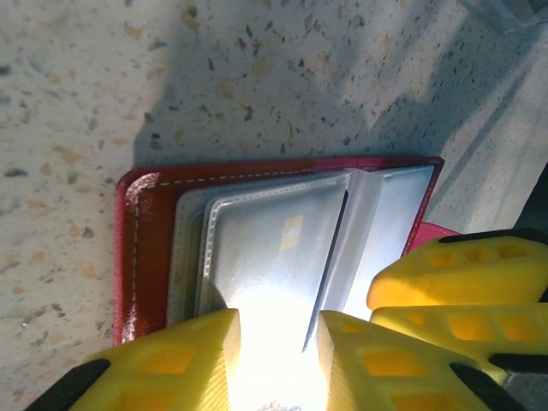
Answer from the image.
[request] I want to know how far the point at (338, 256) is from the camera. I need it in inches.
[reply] 5.0 in
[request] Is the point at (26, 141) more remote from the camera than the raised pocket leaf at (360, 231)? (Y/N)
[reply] N
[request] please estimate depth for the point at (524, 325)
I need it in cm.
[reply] 9.3 cm
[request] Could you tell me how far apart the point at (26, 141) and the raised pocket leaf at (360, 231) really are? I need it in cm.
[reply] 10.5 cm
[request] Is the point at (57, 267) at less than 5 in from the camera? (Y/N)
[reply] Y
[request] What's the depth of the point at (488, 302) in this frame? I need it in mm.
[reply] 120 mm
